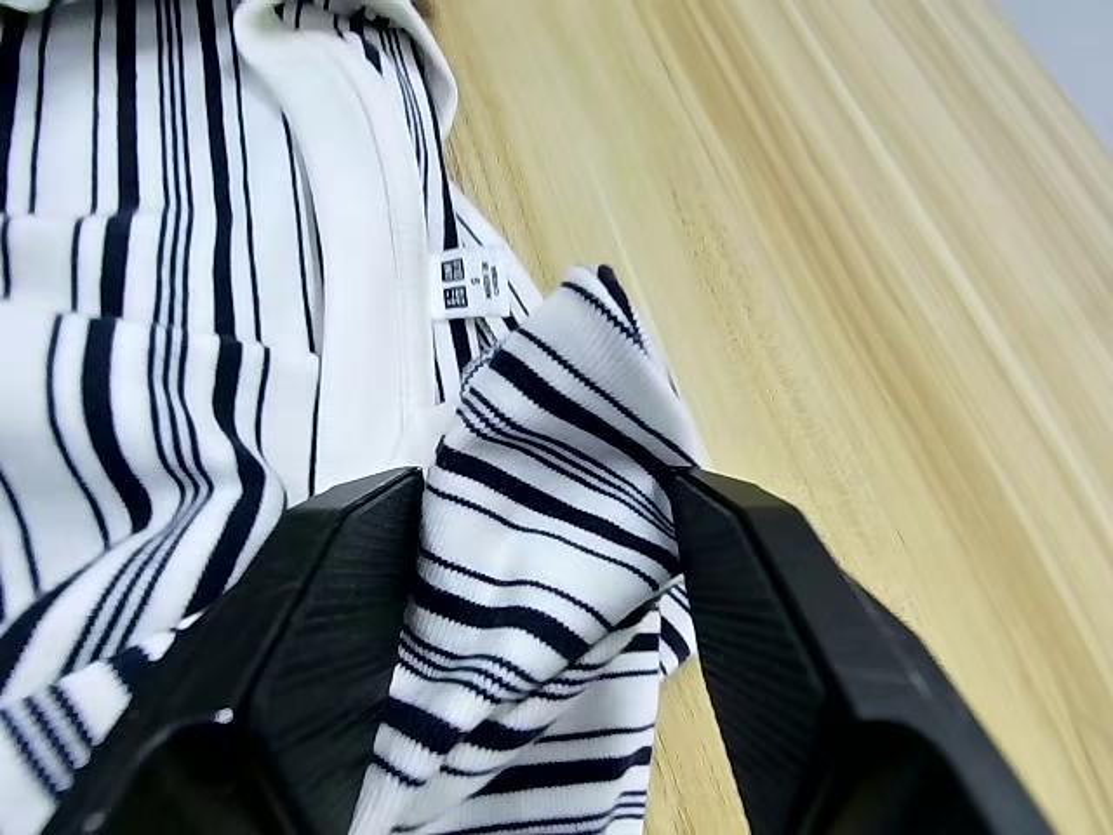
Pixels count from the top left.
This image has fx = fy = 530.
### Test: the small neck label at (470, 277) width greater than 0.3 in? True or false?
true

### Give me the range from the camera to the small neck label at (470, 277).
13.6 cm

